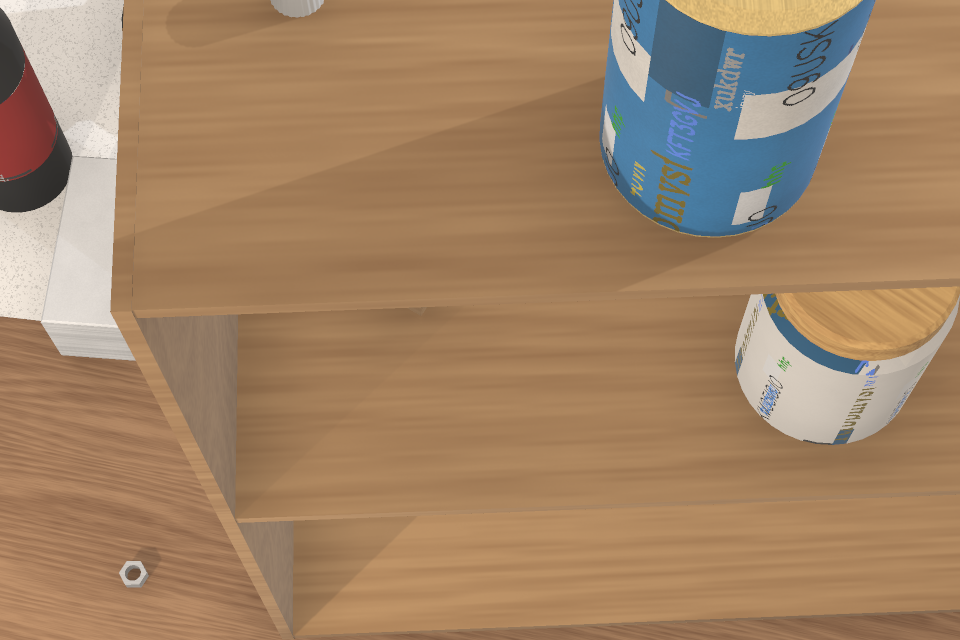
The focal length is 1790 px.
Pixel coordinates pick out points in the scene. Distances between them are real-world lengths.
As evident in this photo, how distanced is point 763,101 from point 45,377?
63.6 cm

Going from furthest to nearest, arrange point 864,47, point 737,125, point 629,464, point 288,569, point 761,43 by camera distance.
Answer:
point 288,569 > point 629,464 > point 864,47 > point 737,125 > point 761,43

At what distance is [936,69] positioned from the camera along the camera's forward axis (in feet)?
1.813

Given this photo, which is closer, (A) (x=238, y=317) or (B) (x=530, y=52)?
(B) (x=530, y=52)

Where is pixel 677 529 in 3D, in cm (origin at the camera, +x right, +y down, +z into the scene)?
(10.6, 11.2, 95.5)

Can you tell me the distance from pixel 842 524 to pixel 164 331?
1.607 ft

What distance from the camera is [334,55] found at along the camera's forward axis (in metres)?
0.557

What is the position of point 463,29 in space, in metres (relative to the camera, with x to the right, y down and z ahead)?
(-0.005, -0.091, 0.560)

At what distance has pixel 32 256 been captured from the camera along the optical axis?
1.026 meters

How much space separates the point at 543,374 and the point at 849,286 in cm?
24.1

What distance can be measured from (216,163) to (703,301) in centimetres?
28.6

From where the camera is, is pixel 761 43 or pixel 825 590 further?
pixel 825 590

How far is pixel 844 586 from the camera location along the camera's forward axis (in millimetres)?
942

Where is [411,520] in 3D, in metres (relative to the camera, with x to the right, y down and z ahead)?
(-0.037, 0.108, 0.958)

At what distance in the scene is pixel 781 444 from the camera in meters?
0.740

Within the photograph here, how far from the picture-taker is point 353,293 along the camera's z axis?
526 mm

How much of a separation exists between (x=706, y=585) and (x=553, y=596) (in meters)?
0.081

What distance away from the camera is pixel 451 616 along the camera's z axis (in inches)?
36.94

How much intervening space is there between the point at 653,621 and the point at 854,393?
295mm

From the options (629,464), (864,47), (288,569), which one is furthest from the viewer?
(288,569)

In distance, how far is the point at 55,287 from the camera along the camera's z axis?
0.963m

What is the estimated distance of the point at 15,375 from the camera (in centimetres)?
99.9

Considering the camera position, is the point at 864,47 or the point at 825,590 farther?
the point at 825,590
